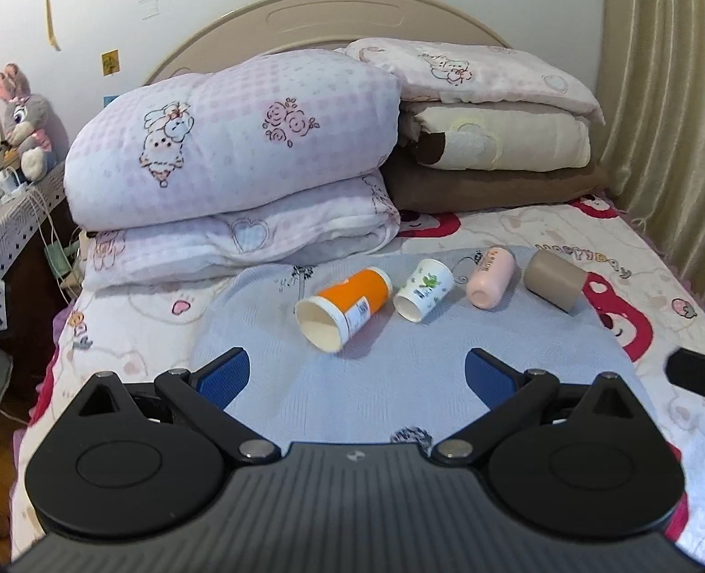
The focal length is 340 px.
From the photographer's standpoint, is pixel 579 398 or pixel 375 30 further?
pixel 375 30

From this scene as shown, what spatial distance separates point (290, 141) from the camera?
0.47 m

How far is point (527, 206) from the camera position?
0.76 m

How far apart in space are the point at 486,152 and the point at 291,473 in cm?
72.6

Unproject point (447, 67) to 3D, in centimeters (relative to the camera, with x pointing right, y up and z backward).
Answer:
(19.8, 45.3, -57.4)

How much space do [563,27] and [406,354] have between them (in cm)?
132.6

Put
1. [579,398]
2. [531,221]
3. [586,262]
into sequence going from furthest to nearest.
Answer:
[531,221] > [586,262] > [579,398]

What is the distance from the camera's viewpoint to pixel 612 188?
3.475 ft

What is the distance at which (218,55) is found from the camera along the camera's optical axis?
76.0 cm

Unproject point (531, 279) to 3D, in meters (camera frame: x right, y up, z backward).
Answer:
(0.301, 0.010, -0.511)

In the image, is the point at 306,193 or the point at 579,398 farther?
the point at 306,193

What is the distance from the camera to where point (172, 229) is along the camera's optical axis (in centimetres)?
53.9

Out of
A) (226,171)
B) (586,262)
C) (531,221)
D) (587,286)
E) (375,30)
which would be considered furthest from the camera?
(375,30)

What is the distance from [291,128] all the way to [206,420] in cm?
47.8

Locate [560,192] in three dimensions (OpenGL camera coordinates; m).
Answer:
(0.541, 0.239, -0.733)

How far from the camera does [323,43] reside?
78.6cm

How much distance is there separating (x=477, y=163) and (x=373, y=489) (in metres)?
0.73

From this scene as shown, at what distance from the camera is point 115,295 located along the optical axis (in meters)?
0.57

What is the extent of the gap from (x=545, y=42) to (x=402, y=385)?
127.7 cm

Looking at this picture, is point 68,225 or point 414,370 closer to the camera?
point 414,370

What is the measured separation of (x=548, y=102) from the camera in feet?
1.99

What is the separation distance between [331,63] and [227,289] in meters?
0.43

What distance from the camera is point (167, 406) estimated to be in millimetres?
81
